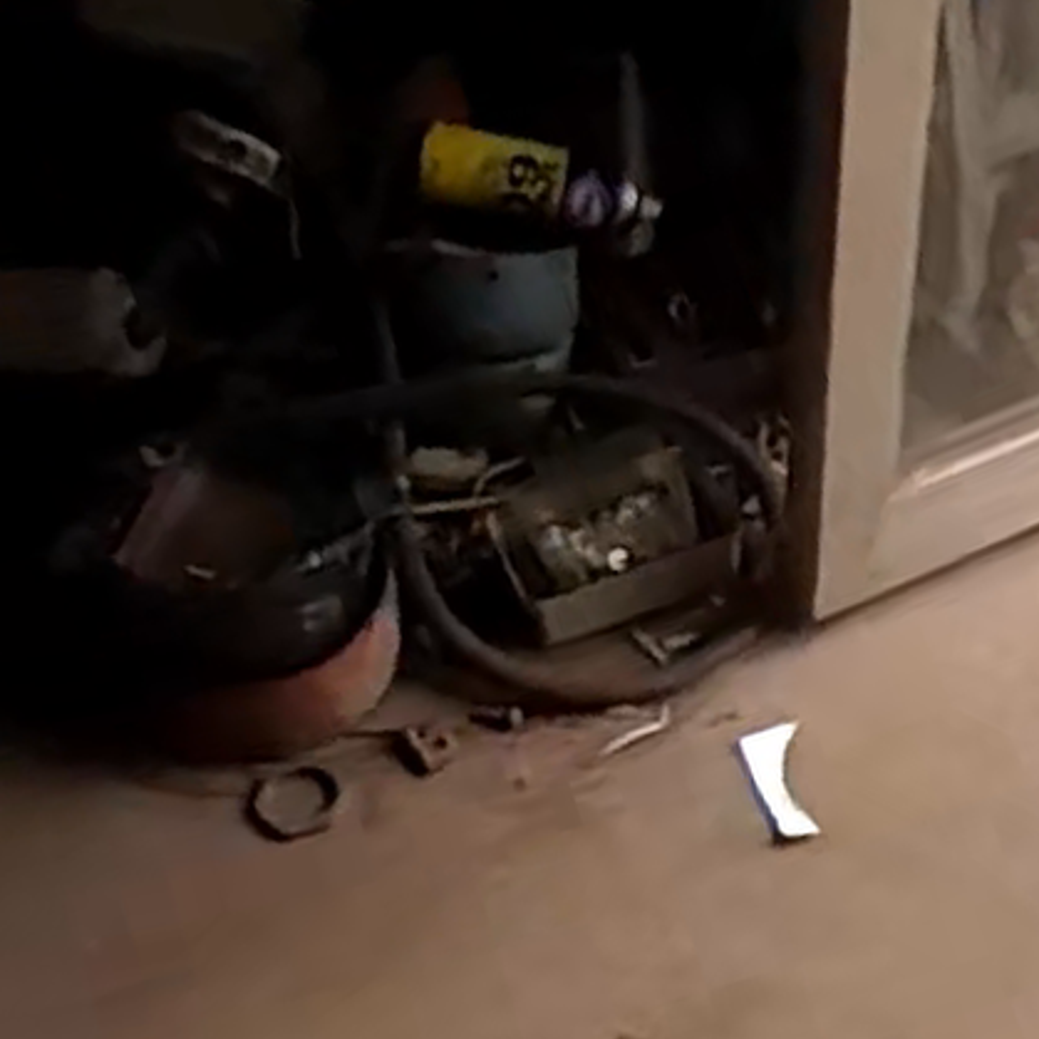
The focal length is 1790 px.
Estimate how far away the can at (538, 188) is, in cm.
142.6
